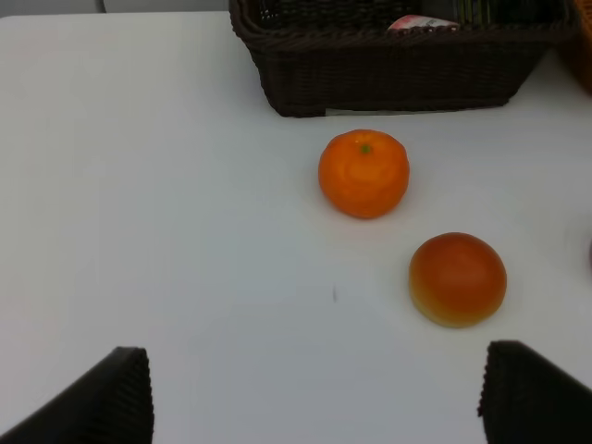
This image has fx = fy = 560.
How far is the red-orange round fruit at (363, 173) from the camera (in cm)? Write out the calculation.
Physical span ≈ 6.8 cm
Opposite edges: (318, 173), (409, 173)
Span in the image = 409 − 318 = 91 px
Distance from the camera = focal length × physical span ÷ span in the image = 560 × 6.8 ÷ 91 = 41.8 cm
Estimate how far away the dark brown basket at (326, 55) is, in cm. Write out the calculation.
Physical span ≈ 23.1 cm
Opposite edges: (252, 58), (540, 58)
Span in the image = 540 − 252 = 288 px
Distance from the camera = focal length × physical span ÷ span in the image = 560 × 23.1 ÷ 288 = 44.9 cm
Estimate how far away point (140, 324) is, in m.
0.378
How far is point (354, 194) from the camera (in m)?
0.413
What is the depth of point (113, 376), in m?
0.103
